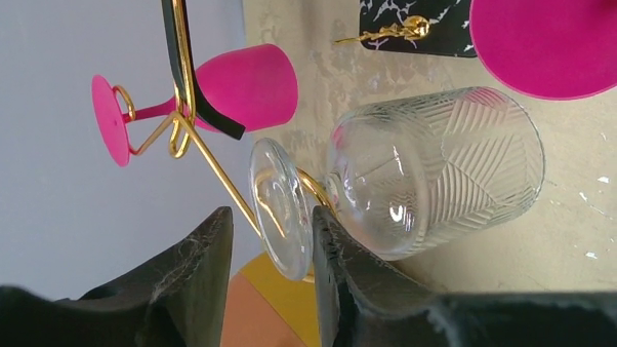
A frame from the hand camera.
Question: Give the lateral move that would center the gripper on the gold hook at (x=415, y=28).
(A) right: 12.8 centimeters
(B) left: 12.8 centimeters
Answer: (A)

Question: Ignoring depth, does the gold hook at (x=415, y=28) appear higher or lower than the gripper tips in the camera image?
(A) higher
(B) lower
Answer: (A)

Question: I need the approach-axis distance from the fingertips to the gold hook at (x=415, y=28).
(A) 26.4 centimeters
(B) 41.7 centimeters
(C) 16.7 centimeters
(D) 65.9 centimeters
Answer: (A)

